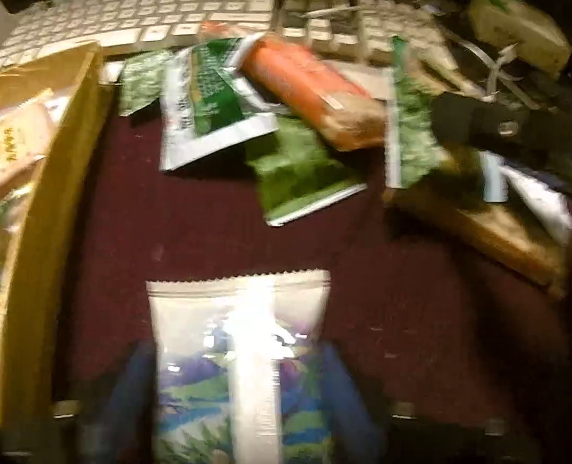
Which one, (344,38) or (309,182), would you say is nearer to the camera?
(309,182)

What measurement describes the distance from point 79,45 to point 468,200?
9.89 inches

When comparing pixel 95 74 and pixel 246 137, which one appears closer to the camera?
pixel 246 137

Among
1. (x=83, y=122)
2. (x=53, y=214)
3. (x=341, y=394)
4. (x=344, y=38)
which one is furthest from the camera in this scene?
(x=344, y=38)

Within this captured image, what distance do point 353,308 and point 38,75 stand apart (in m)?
0.259

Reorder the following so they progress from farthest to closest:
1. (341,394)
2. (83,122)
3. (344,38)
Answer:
(344,38)
(83,122)
(341,394)

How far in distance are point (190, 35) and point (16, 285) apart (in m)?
0.201

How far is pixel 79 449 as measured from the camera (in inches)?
2.06

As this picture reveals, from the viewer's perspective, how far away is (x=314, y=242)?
144 millimetres

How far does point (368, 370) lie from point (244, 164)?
0.114 meters

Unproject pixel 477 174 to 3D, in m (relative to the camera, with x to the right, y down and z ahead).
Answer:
(0.087, -0.027, 0.129)

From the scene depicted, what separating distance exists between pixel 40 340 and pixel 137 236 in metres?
0.065

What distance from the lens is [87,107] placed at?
0.151 m

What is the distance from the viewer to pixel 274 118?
15.1 centimetres

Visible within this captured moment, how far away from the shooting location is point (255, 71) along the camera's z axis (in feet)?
0.521

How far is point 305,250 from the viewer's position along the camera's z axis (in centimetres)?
14.2

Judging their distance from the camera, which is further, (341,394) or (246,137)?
(246,137)

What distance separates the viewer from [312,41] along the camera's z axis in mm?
205

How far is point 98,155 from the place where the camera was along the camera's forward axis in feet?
0.546

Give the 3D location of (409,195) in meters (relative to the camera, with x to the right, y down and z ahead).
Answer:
(0.057, -0.017, 0.145)

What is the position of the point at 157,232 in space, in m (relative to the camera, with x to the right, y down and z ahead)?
(-0.058, 0.000, 0.142)

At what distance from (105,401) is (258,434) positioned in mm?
49

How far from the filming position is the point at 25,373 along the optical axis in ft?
0.261
